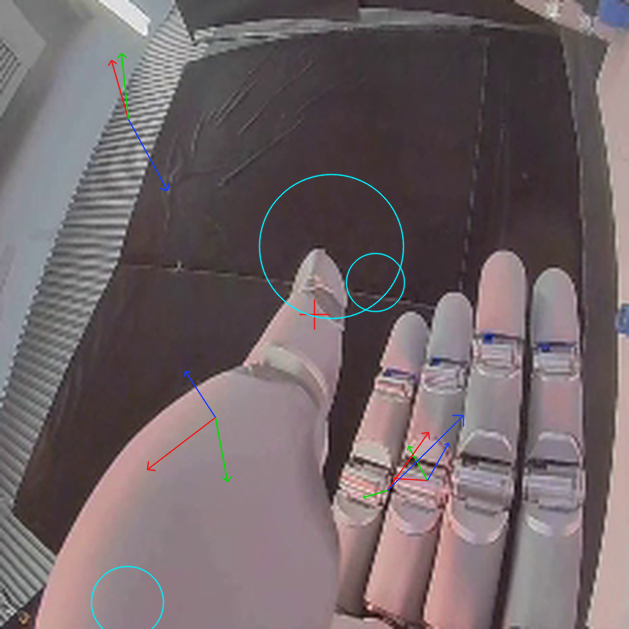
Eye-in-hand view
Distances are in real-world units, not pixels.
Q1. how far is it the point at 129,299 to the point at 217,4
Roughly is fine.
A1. 97 centimetres.

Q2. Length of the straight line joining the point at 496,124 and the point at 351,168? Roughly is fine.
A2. 39 centimetres.

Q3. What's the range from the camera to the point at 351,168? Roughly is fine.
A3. 95 centimetres.

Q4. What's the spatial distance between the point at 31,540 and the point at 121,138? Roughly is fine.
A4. 132 centimetres.

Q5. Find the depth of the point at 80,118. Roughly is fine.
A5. 157 centimetres.

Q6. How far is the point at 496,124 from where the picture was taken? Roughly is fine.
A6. 86 centimetres.

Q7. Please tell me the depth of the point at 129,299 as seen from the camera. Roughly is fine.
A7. 106 centimetres.

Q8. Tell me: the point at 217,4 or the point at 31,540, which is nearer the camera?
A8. The point at 31,540.

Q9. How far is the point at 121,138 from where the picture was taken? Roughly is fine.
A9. 143 centimetres.

